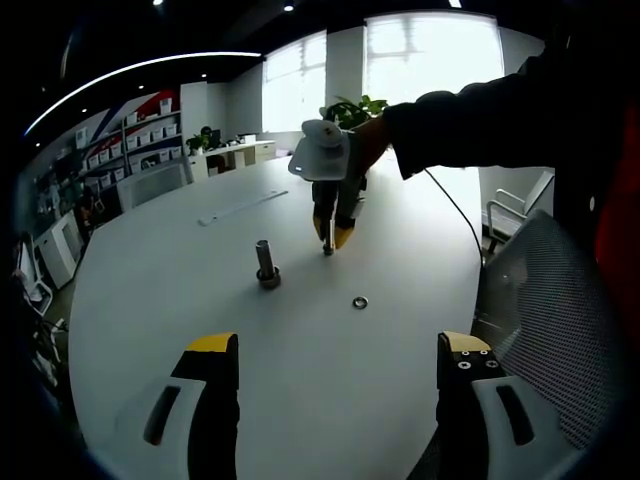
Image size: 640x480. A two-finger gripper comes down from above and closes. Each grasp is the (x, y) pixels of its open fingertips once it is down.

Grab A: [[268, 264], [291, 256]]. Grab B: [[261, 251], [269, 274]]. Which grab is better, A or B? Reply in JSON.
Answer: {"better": "B", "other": "finger_hits_object"}

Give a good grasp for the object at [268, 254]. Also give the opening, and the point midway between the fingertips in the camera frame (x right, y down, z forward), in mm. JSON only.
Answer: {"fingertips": [[253, 265], [276, 258]], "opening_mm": 35, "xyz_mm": [-93, 25, 285]}

